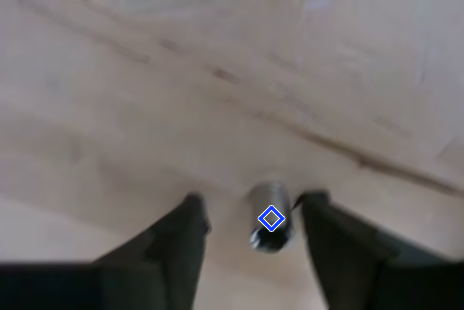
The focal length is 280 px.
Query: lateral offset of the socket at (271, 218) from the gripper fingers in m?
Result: right 0.002
